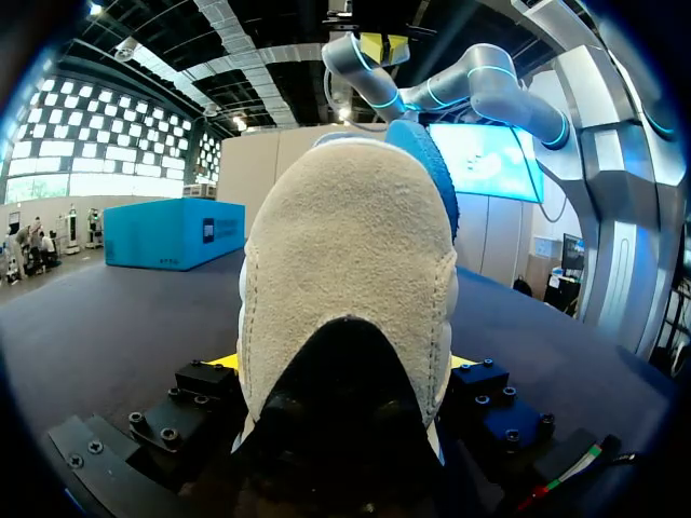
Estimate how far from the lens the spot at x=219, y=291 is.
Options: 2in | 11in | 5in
11in
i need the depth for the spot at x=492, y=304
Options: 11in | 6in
11in
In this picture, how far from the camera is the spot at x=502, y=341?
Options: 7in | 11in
7in
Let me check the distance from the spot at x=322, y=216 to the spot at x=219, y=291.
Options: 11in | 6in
11in
